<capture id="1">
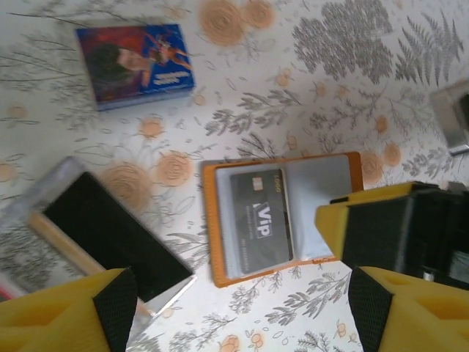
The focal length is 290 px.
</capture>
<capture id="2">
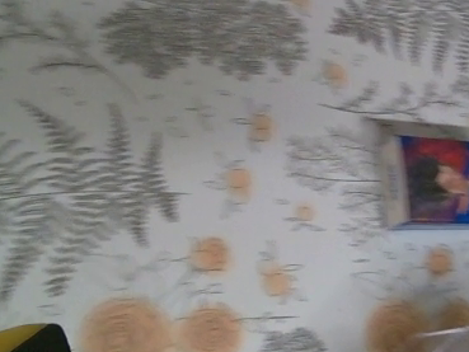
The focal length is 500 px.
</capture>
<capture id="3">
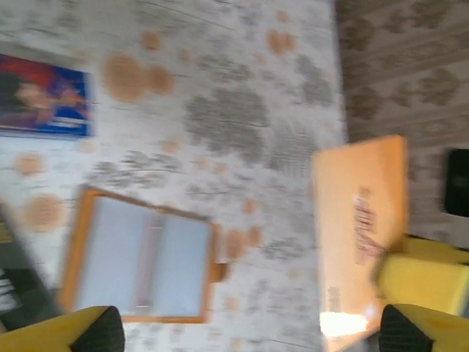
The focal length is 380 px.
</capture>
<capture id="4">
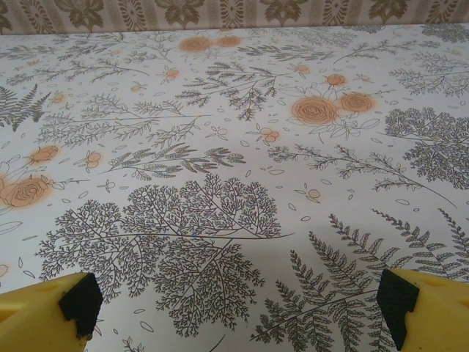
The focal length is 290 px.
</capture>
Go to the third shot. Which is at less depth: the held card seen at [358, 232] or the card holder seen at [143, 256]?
the held card
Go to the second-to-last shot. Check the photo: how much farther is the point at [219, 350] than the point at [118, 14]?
about 5.4 centimeters
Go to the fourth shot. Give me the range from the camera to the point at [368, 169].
about 21.2 centimeters
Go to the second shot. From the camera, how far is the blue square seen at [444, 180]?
about 27.1 centimeters
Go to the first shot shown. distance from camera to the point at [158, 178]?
about 23.2 centimeters
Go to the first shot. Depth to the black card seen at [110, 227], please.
about 16.0 centimeters
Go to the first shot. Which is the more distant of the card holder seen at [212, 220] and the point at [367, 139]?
the point at [367, 139]
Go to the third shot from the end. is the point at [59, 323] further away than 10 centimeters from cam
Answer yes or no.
yes
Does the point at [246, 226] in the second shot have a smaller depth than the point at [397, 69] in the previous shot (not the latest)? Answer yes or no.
yes
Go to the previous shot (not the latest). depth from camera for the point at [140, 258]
about 34.0 centimeters
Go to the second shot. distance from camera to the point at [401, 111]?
about 31.0 centimeters
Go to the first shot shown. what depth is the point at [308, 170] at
about 27.2 centimeters
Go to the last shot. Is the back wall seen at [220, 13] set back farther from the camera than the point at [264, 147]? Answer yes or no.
yes
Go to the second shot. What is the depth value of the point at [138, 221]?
about 26.1 centimeters
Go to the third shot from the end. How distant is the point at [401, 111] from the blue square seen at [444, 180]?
about 6.1 centimeters
